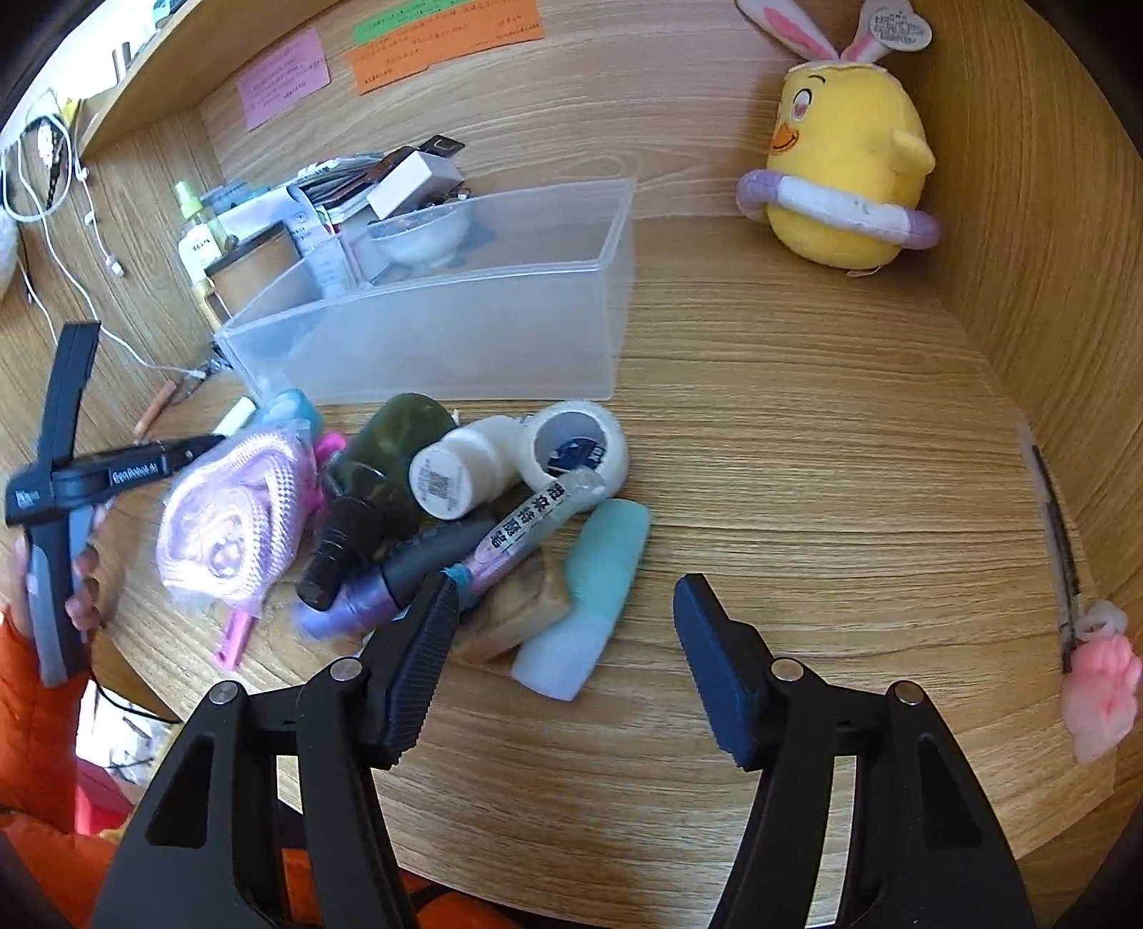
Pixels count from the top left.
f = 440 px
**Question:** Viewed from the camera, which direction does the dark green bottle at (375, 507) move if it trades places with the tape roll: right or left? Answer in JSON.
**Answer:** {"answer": "right"}

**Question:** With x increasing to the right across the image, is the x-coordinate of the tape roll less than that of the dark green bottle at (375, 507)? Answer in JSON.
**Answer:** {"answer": "no"}

